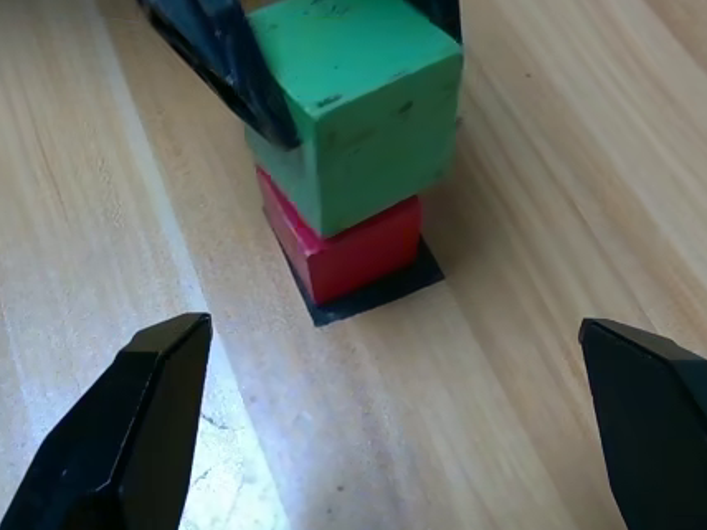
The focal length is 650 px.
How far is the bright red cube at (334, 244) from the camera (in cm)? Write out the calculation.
Real size ≈ 4.9 cm
Opposite edges: (275, 233), (413, 260)
Apparent size = √((413 − 275)² + (260 − 233)²) = 141 px
Depth = focal length × real size / apparent size = 650 × 4.9 / 141 = 22.6 cm
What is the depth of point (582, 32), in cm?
27.1
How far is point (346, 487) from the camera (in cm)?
20.0
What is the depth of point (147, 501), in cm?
9.0
